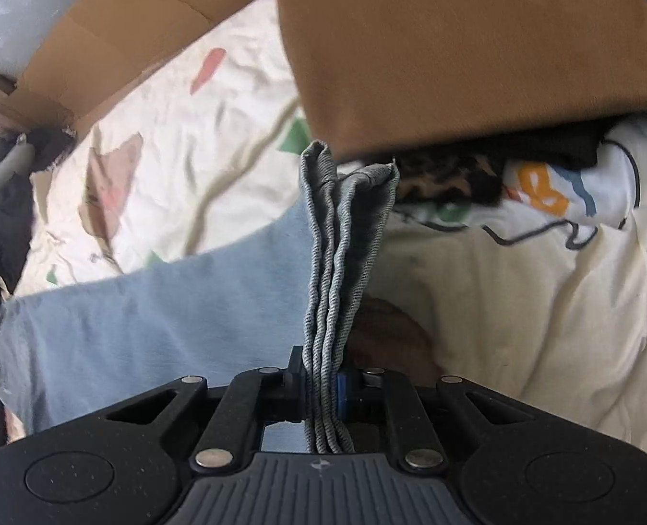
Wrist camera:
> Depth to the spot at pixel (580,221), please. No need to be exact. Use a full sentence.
Seen from the camera, the spot at pixel (580,221) lies at a depth of 7 inches.
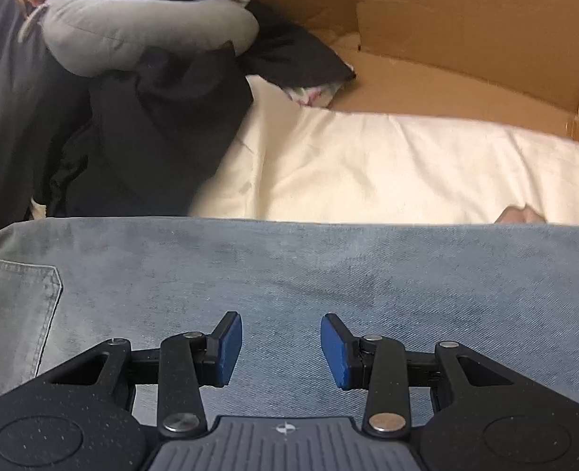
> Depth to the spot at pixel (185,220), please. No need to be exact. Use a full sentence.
Seen from the camera, the spot at pixel (185,220) lies at a depth of 10 inches.
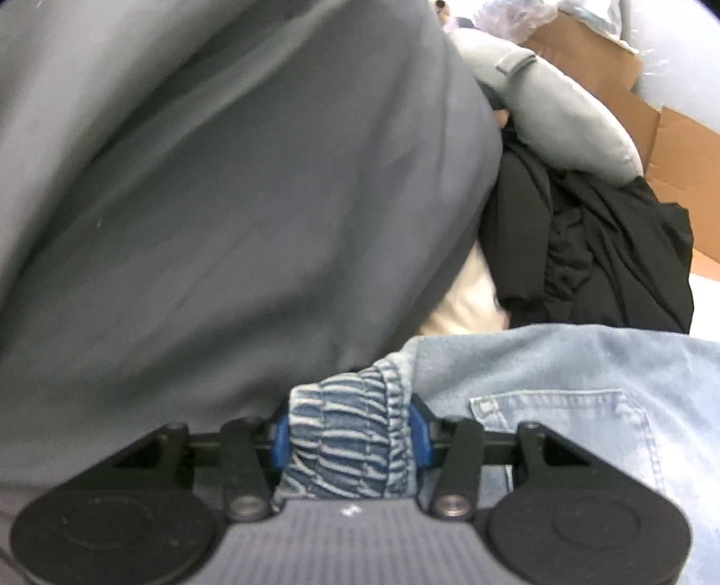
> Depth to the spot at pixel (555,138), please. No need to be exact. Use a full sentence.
Seen from the camera, the spot at pixel (555,138) lies at a depth of 10 inches.
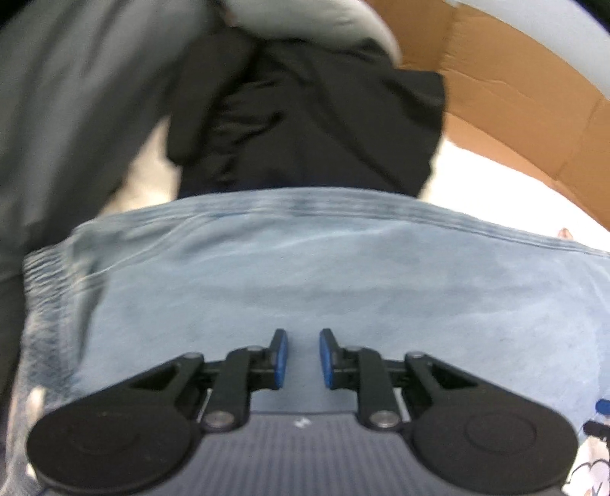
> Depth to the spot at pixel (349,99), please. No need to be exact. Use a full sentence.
Seen from the camera, the spot at pixel (349,99) lies at a depth of 8 inches.
